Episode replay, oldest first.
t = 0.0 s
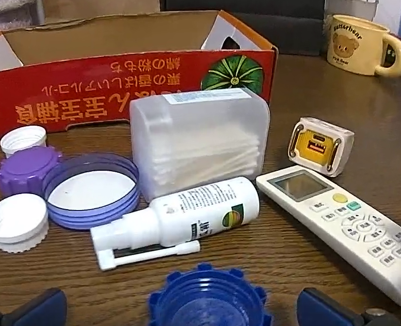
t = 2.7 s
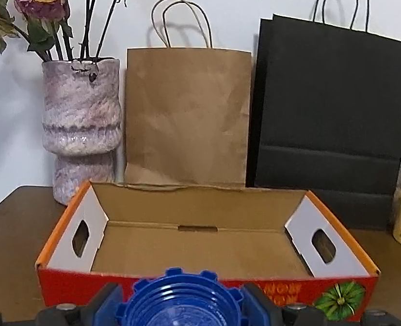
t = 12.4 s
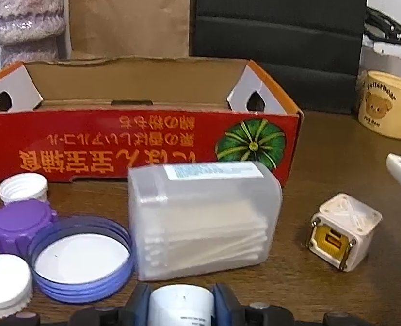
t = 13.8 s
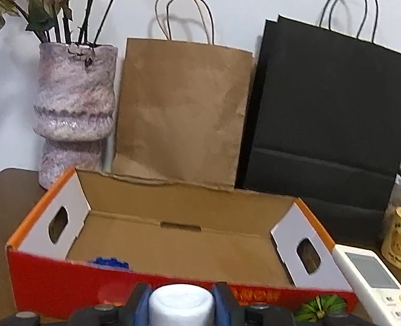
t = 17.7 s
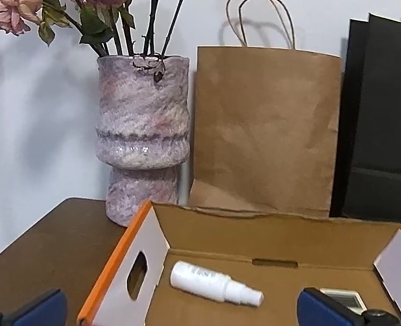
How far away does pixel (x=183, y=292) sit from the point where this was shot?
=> ~14.6 in.
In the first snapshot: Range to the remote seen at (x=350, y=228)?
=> ~7.6 in.
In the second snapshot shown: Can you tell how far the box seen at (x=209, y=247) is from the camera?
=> ~19.3 in.
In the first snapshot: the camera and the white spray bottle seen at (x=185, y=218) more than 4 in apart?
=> Yep.
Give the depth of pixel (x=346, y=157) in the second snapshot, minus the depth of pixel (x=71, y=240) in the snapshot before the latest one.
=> 5.6 in.
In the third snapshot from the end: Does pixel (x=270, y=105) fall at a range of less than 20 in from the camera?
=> Yep.
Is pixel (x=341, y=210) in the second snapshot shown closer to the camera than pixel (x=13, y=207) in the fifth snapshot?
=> Yep.
